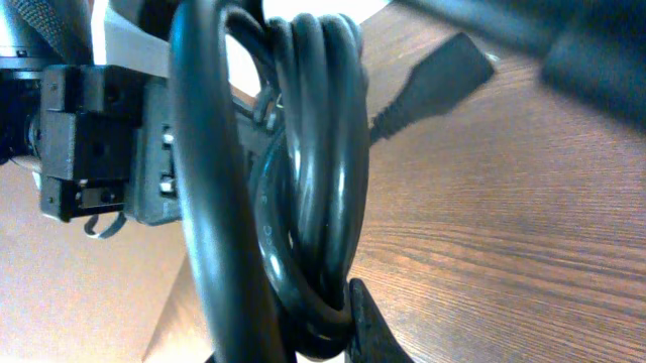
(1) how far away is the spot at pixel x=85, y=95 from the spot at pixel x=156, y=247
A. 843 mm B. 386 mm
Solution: A
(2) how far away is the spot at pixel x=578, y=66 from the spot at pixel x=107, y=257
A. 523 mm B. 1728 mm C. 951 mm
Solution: C
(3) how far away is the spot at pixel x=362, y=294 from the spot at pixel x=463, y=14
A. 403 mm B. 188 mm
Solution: A
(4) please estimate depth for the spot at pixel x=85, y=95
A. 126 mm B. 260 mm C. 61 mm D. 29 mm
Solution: A
